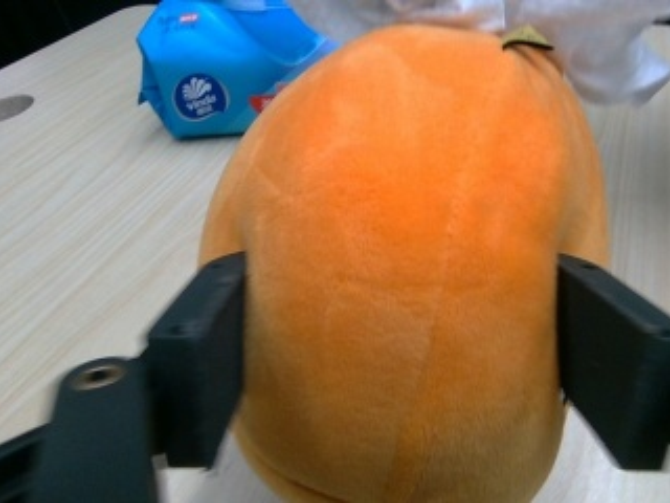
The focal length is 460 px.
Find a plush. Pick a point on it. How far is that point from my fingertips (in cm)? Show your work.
Where the fingertips would meet: at (394, 281), depth ≈ 11.4 cm
Plush: at (405, 210), depth ≈ 7.6 cm
Forward = object depth - fingertip depth = 7.6 - 11.4 = -3.8 cm
Right of the fingertips ≈ -0.1 cm
Down from the fingertips ≈ -1.4 cm
Total distance = sqrt(forward^2 + right^2 + down^2) = sqrt((-3.8)^2 + (-0.1)^2 + (-1.4)^2) = 4.1 cm
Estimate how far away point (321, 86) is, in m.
0.089
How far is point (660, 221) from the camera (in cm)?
21.8
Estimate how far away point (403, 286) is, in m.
0.074
